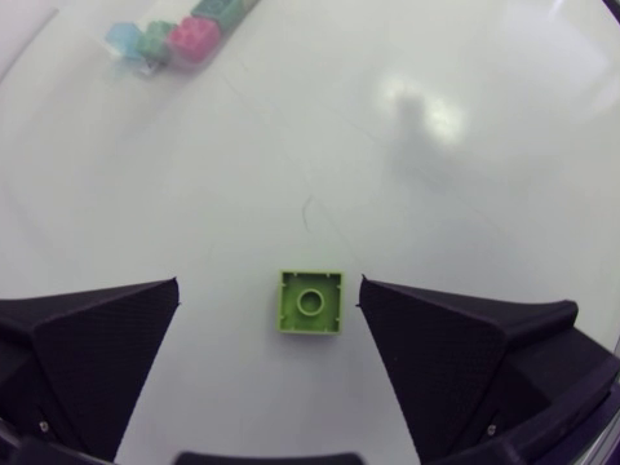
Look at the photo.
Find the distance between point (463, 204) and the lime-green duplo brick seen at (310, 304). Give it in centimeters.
11.1 cm
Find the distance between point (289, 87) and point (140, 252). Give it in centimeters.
15.3 cm
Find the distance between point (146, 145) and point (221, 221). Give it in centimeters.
8.7 cm
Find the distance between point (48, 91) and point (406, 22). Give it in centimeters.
38.9 cm
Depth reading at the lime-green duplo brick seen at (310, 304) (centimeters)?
14.6 cm
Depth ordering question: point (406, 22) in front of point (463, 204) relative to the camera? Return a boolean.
false
